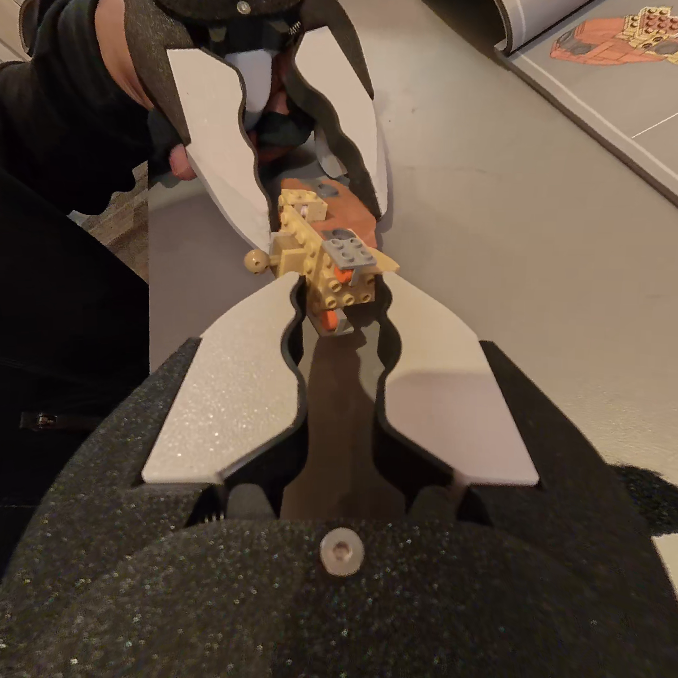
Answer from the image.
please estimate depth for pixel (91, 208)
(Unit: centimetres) 33.7 cm
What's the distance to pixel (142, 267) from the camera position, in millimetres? 1775 mm
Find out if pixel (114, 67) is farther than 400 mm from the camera no
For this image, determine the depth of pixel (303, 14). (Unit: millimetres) 155 mm
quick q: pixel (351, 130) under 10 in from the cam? yes
